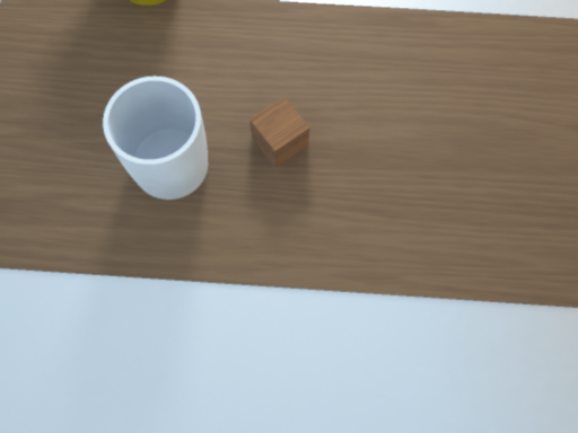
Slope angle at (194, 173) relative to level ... 87 deg
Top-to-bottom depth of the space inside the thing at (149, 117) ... 76 mm
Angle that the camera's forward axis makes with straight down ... 18 deg
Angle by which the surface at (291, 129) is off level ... 0 deg
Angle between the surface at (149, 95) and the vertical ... 1 deg
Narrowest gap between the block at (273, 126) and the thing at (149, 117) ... 38 mm
